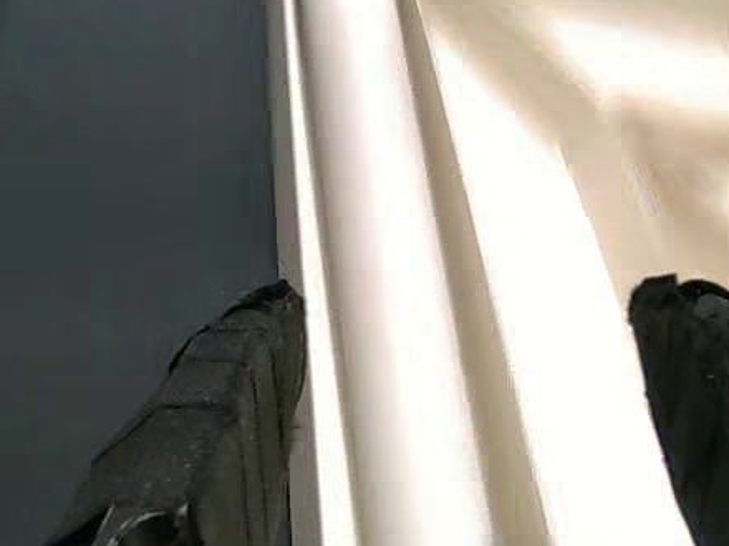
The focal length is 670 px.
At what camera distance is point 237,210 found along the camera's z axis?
23.2cm

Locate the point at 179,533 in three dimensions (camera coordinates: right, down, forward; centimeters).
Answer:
(-1.6, 2.3, 6.3)

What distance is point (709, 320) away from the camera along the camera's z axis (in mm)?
81

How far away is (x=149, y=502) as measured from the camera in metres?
0.063

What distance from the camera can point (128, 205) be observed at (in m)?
0.226

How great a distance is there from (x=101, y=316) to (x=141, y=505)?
0.502ft

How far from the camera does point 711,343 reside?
0.256 ft

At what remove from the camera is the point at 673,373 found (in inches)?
3.41

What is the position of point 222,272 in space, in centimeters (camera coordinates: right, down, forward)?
(-4.4, -0.1, 21.8)

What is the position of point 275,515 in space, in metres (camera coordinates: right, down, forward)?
(-0.011, 0.030, 0.087)

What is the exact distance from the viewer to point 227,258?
221mm

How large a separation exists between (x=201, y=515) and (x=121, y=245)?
0.553ft

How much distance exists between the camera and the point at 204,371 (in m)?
0.079

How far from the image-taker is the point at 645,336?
9.8 cm
